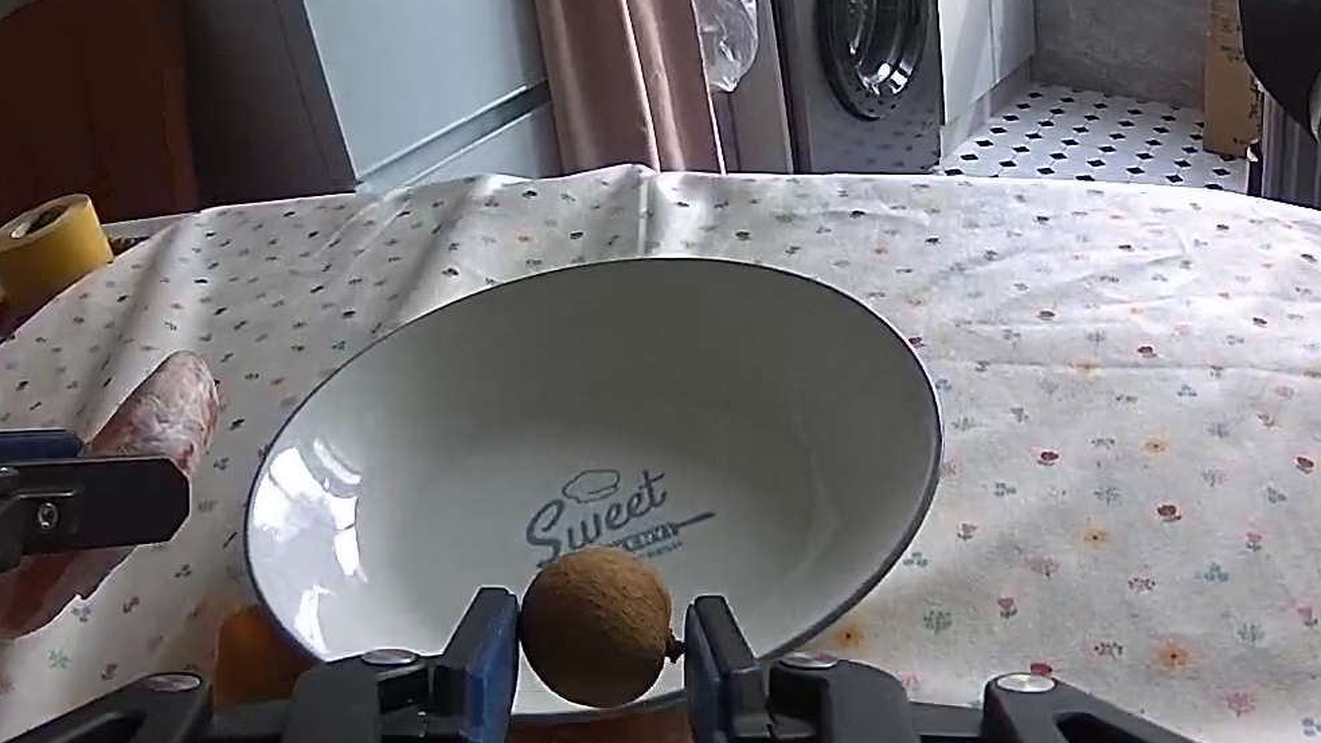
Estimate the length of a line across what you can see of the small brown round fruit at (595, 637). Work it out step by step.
Actual span ≈ 2.3 cm
Edge pixels: (595, 546), (595, 706)
Span in the image = 706 − 546 = 160 px
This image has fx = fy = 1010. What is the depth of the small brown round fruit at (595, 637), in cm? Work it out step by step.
Depth = focal length × actual span / span in the image = 1010 × 2.3 / 160 = 14.5 cm
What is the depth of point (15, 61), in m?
1.144
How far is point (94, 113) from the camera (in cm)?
109.5
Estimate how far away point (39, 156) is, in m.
1.128
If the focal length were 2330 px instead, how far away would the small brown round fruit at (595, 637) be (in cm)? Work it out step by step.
Depth = focal length × actual span / span in the image = 2330 × 2.3 / 160 = 33.5 cm
